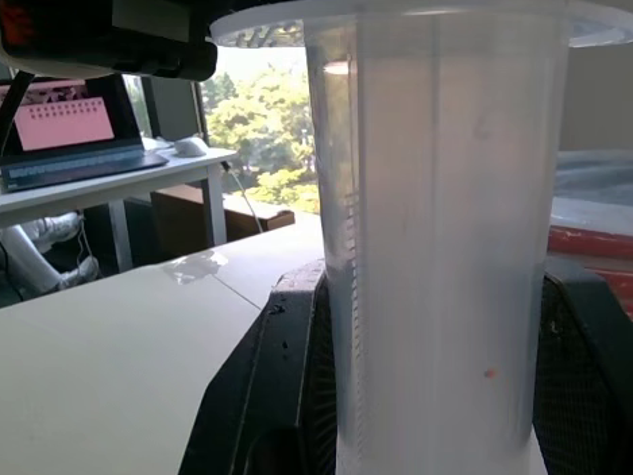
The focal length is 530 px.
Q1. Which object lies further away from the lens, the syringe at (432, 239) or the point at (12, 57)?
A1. The more distant is the point at (12, 57).

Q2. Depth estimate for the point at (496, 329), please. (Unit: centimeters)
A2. Maybe 7 cm.

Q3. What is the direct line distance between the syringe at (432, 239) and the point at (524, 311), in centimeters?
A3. Straight line: 2 cm.

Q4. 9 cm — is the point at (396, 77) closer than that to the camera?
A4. yes

